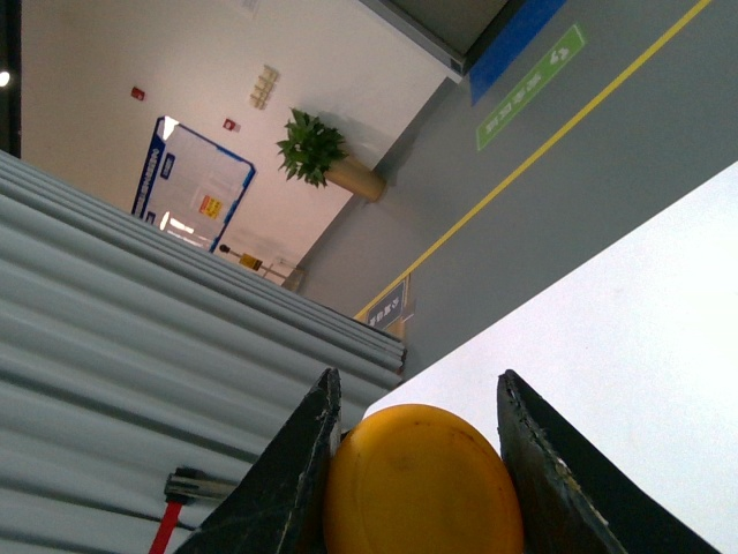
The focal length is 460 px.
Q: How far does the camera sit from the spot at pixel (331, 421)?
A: I'd estimate 8.2 centimetres.
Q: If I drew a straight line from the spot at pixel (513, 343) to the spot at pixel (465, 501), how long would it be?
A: I get 52.6 centimetres.
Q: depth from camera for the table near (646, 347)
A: Estimated at 41.4 centimetres.
